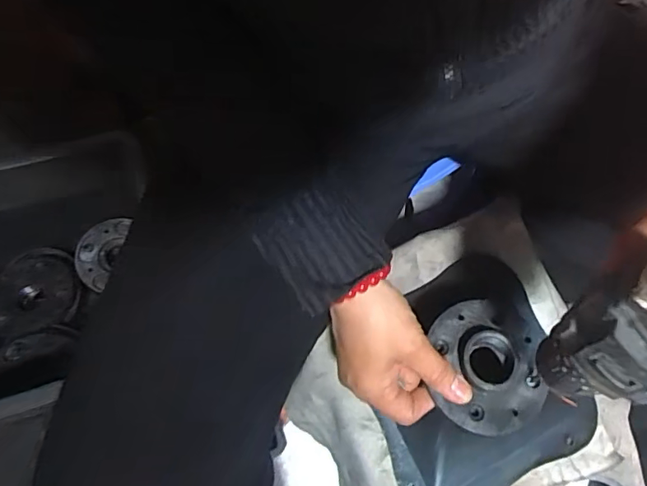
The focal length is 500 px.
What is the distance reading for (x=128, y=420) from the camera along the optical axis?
364mm

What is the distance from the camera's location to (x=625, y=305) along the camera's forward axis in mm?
209

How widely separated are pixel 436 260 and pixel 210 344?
0.748ft

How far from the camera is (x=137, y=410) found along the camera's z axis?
0.37 metres

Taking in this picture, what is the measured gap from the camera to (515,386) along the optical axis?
370 mm

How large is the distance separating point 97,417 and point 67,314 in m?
0.39

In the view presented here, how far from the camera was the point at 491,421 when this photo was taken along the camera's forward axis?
370 millimetres

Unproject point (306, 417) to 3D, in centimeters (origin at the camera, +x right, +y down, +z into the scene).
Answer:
(-1.1, 15.6, 49.0)

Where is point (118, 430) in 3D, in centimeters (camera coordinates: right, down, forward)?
(-13.0, 11.8, 36.0)

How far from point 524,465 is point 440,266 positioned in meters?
0.18

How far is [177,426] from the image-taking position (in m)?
0.38

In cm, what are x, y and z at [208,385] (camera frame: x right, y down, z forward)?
(-8.0, 10.0, 39.2)

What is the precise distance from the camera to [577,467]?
41.8 cm

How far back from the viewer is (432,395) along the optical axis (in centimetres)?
38.6

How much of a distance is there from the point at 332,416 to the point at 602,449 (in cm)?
23.1

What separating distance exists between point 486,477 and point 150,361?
27.7cm

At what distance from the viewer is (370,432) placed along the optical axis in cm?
43.9

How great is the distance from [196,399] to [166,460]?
0.04 meters
